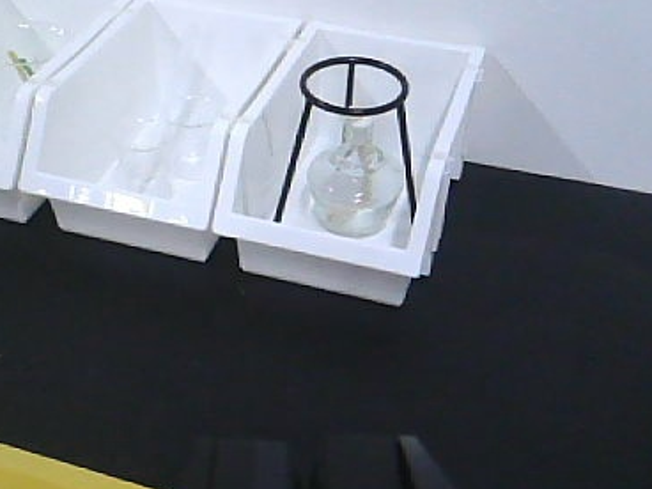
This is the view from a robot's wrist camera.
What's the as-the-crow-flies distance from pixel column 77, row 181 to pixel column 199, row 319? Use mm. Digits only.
143
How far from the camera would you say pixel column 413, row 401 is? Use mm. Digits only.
597
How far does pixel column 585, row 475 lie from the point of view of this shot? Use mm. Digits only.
557
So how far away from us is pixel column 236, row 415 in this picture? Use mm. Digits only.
581
